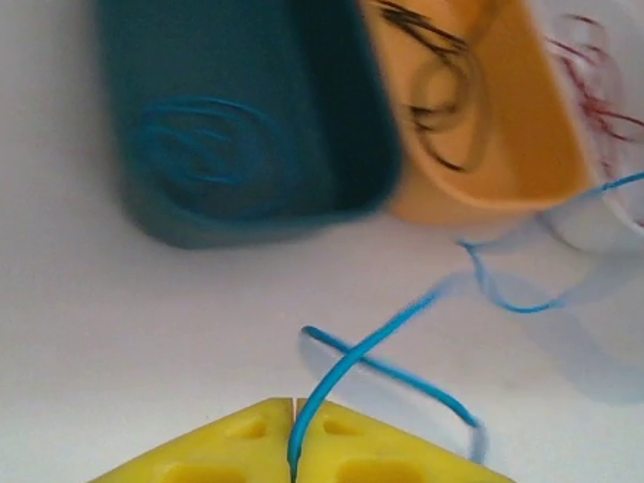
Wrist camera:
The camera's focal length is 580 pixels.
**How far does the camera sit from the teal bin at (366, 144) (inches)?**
About 14.0 in

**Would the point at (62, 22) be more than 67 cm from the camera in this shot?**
No

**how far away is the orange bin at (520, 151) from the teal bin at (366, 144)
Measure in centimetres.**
About 16.6 cm

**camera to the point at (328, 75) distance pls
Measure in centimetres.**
About 37.9 cm

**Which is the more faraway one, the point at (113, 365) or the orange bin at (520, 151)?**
The orange bin at (520, 151)

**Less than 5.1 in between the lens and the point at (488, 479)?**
Yes

